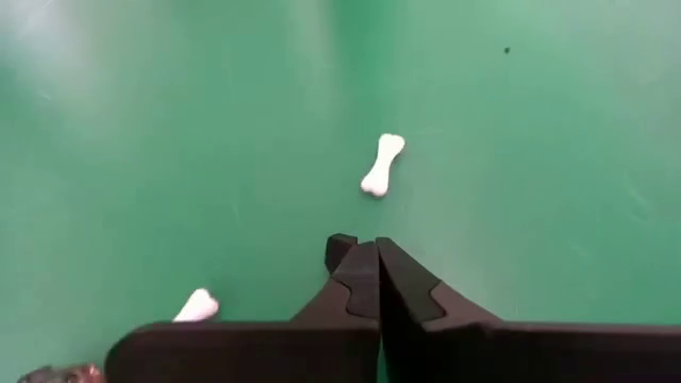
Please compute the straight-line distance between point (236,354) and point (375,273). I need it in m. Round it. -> It's about 0.05 metres.
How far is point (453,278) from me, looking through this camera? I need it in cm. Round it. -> Maybe 11 centimetres.
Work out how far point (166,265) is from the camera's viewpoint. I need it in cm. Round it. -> Approximately 11 centimetres.
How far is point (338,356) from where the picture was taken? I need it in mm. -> Roughly 34 millimetres.
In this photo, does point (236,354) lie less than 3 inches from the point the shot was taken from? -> Yes.
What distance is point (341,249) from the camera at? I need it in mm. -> 109 millimetres, roughly.
